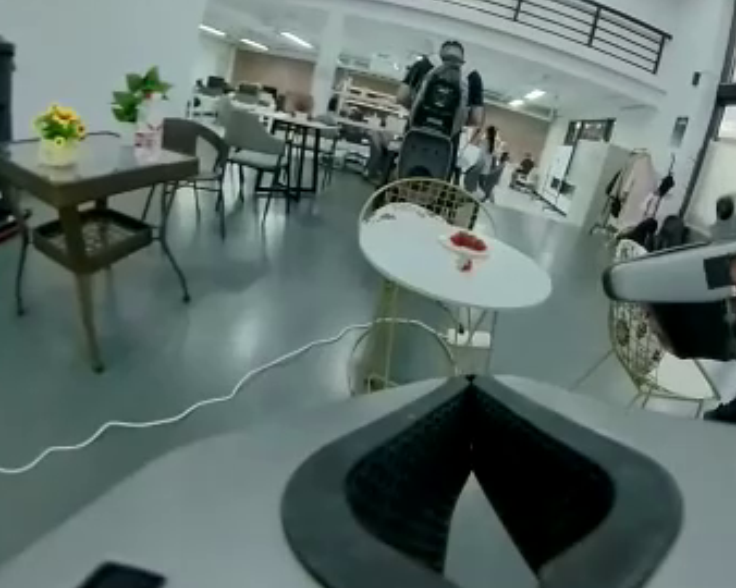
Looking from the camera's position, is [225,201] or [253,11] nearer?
[225,201]

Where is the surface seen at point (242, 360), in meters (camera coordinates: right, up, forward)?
(-0.489, -0.265, 1.350)

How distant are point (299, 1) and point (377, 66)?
1696 mm

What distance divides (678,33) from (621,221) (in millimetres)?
3407

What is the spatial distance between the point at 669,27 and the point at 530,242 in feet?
15.163

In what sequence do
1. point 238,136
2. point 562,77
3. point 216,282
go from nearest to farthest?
point 216,282 < point 238,136 < point 562,77

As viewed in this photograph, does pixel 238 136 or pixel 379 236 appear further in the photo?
pixel 238 136

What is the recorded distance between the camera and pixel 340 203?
135.00 inches

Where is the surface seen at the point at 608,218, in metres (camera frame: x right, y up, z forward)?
(3.578, 1.014, 4.000)

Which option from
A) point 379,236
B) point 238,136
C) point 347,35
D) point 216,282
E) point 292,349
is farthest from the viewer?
point 347,35

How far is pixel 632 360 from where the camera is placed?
0.749 meters

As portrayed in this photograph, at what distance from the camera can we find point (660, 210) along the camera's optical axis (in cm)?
321.7

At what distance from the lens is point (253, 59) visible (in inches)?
208.75

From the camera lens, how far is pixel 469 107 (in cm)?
182.4

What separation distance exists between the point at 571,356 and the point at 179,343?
1897 mm

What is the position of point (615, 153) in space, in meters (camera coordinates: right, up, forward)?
(3.753, 2.072, 3.806)

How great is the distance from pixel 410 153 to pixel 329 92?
11.855 ft

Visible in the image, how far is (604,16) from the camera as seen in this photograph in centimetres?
299.4

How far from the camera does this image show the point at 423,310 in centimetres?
186.7

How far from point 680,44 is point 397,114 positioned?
4.793 m

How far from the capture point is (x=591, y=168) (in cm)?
433.4

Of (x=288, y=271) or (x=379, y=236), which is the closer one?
(x=379, y=236)

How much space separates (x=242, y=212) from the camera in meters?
2.722
